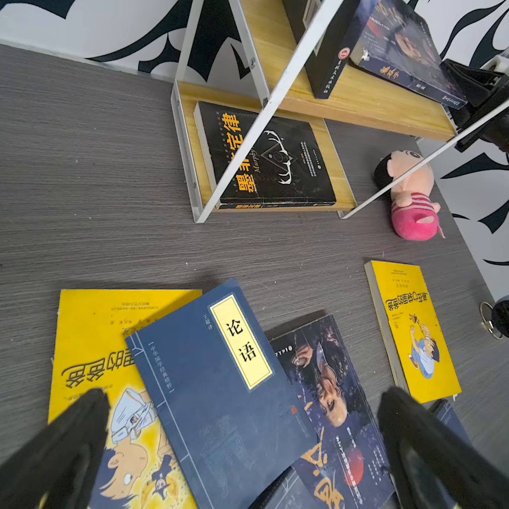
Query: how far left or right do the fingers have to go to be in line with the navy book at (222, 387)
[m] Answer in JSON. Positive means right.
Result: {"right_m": -0.018}
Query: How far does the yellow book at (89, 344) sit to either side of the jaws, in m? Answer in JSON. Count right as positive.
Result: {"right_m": -0.141}
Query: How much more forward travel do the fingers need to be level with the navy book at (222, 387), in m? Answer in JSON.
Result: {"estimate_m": 0.139}
